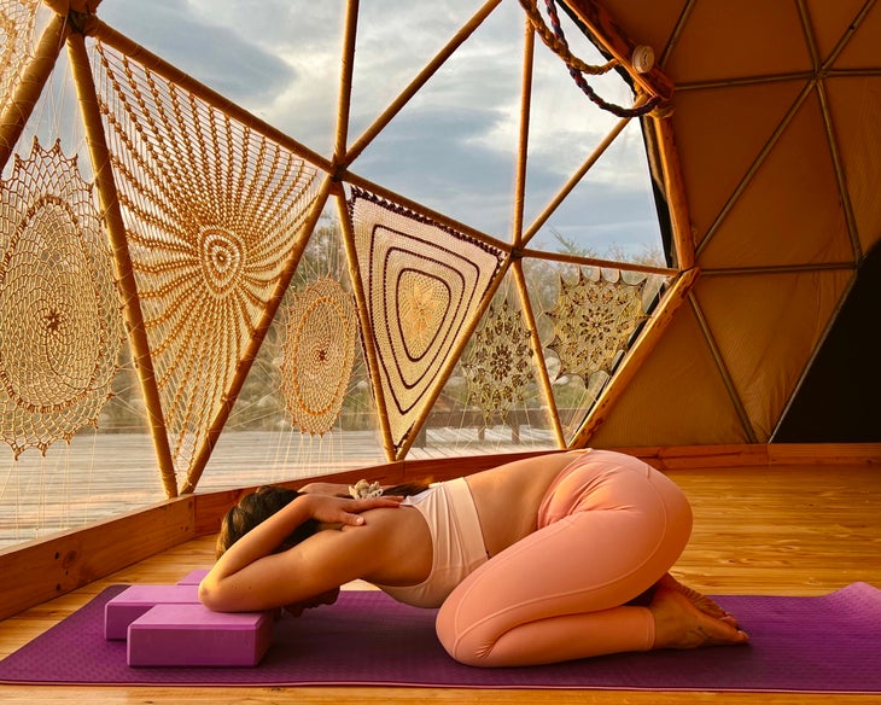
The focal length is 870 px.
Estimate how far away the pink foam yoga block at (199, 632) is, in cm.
216.2
